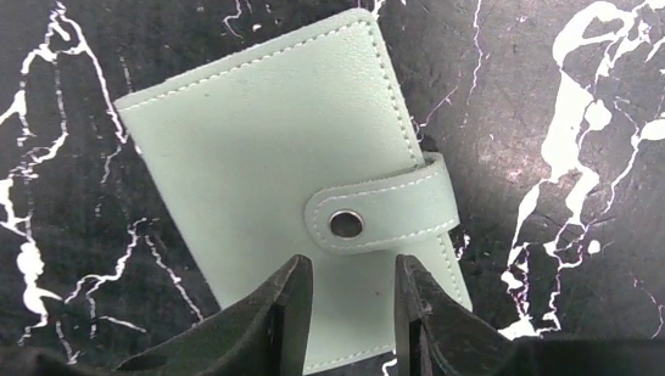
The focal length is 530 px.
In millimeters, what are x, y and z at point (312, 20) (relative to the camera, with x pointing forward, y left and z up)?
(149, 5, 46)

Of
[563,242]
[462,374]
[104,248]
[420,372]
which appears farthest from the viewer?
[104,248]

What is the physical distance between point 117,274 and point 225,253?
0.047 metres

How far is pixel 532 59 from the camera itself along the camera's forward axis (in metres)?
0.145

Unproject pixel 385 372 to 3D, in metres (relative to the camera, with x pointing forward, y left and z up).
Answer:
(0.192, -0.020, -0.068)

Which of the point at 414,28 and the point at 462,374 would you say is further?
the point at 414,28

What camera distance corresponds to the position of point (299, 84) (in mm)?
145

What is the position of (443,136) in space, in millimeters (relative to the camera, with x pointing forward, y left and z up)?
(156, -33, 15)

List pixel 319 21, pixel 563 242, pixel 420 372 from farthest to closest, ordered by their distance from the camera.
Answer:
1. pixel 563 242
2. pixel 319 21
3. pixel 420 372

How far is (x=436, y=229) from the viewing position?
15.4 centimetres

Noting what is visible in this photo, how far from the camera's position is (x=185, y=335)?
0.089 m

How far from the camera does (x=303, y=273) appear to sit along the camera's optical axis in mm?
143

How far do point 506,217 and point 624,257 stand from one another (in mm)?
42

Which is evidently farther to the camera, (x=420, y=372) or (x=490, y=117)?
(x=490, y=117)

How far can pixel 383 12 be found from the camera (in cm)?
14.5

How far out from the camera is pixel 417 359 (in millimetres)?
96

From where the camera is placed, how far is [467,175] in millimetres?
160

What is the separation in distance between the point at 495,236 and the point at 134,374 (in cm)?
12.4

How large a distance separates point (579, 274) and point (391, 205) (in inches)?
2.79

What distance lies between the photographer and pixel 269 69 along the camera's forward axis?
145mm

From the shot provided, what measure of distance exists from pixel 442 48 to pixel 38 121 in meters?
0.125

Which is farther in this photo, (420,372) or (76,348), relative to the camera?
(76,348)

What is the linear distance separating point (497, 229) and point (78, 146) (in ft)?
0.442
